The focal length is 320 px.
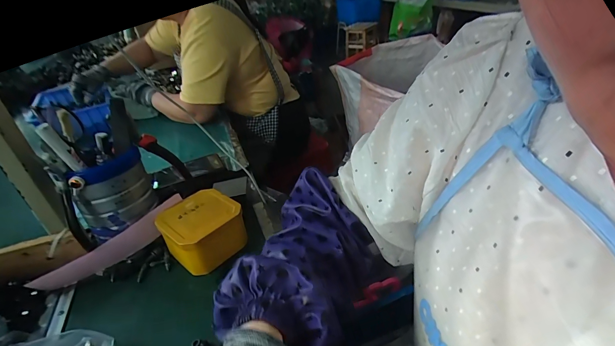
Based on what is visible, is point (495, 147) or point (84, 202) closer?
point (495, 147)

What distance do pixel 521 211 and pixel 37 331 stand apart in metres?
0.526

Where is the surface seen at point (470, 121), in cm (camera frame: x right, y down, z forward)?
(11.1, -3.5, 21.7)

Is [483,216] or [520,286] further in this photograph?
[483,216]

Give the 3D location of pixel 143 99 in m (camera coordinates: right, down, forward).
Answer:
(-0.525, -0.235, 1.022)

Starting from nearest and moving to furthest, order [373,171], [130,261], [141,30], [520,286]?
1. [520,286]
2. [373,171]
3. [130,261]
4. [141,30]

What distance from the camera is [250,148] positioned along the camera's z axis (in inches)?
41.28

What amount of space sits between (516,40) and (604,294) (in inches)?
6.05

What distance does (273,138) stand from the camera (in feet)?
3.452

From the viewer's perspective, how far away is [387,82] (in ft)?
3.622

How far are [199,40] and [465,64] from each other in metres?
0.774

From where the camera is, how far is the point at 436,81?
23.6cm

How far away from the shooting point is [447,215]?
0.785 ft

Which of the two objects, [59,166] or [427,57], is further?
[427,57]

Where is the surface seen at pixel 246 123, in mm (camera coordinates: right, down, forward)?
(-198, -160, 1030)

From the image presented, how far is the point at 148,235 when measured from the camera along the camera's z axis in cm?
46.7

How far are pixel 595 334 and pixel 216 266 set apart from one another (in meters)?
0.399

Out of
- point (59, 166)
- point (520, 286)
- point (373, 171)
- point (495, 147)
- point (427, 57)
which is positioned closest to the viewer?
point (520, 286)

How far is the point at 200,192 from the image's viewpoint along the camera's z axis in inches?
19.55

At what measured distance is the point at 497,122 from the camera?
0.688 feet

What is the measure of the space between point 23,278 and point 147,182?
20.9 centimetres

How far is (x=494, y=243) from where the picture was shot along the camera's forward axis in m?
0.196

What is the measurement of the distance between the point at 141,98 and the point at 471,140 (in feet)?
3.457
